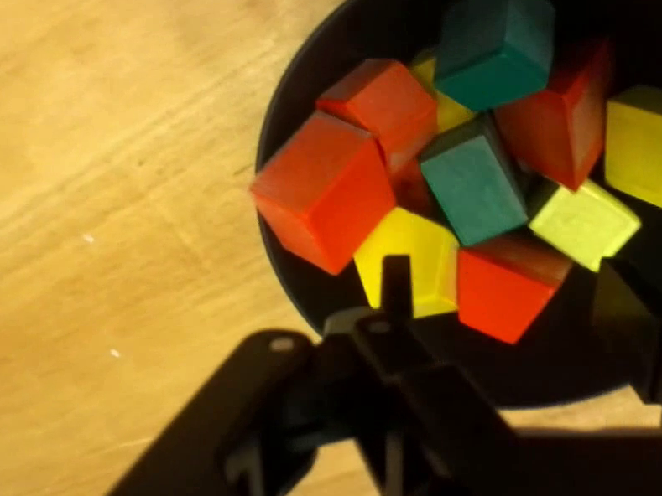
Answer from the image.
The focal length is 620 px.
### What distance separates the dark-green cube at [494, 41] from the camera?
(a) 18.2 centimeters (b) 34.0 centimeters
(a) 18.2 centimeters

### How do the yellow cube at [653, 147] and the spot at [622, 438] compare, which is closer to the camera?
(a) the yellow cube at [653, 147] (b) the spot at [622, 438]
(b) the spot at [622, 438]

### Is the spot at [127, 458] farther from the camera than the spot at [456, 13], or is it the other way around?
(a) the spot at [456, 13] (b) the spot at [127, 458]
(b) the spot at [127, 458]

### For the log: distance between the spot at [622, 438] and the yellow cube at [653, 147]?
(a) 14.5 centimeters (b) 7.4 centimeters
(a) 14.5 centimeters

